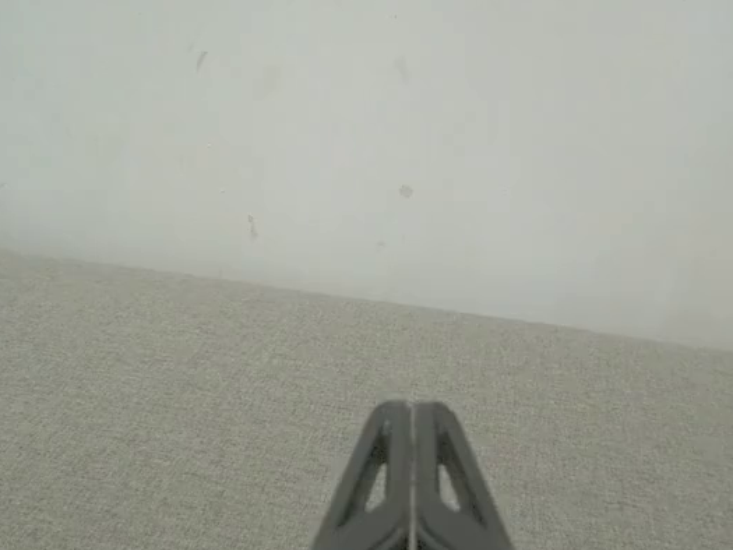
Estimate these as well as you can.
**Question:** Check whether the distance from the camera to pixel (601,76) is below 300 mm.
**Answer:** No.

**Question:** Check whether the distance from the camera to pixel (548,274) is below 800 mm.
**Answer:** Yes.

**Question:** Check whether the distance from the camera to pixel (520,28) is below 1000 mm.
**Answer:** Yes.

